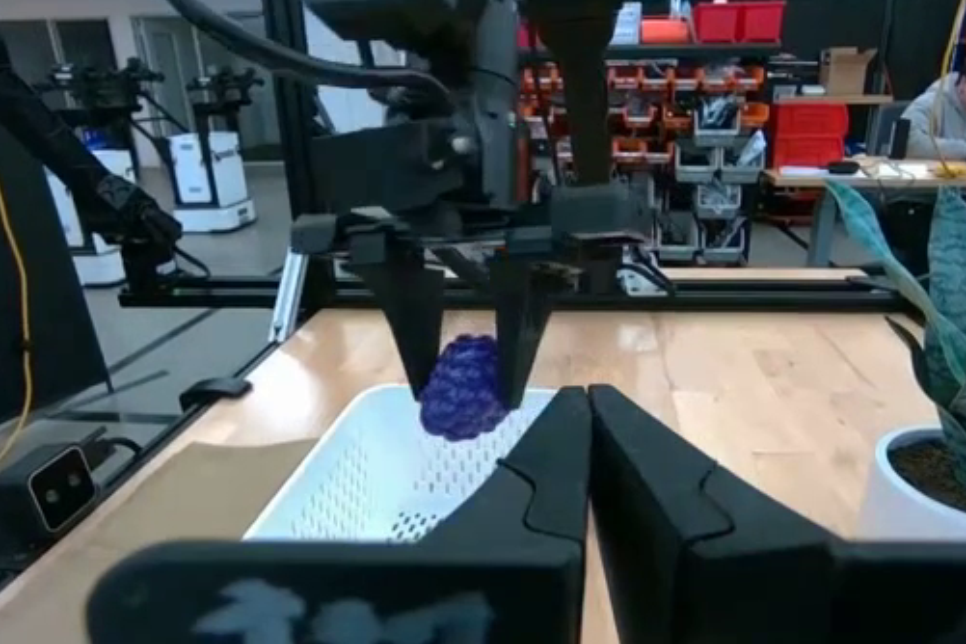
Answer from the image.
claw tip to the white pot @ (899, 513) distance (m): 0.293
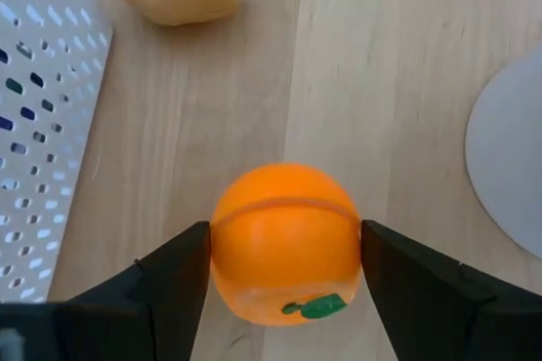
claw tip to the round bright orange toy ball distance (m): 0.012
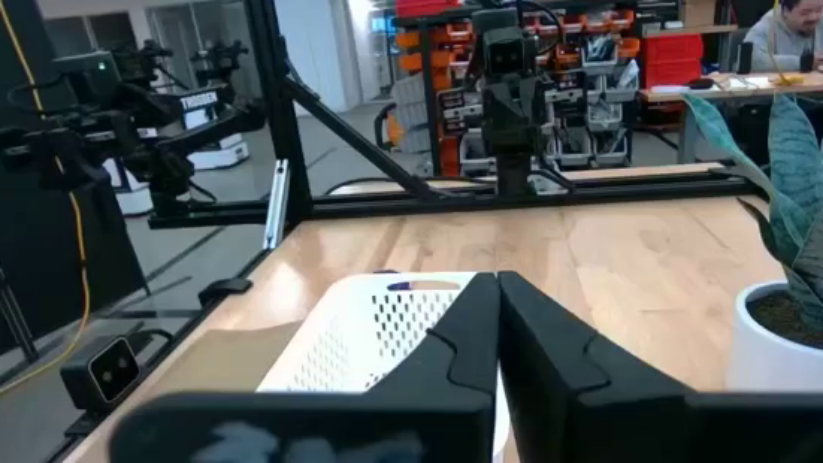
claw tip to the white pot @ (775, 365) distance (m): 0.297
